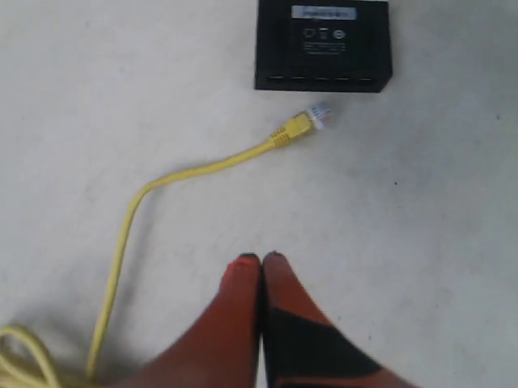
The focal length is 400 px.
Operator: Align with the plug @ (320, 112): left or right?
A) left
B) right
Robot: B)
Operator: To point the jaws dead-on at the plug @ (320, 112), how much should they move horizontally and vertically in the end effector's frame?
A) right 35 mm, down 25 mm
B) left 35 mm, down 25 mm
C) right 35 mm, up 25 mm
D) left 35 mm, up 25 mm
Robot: C)
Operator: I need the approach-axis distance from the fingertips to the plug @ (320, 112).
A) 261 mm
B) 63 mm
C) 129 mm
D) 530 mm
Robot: C)
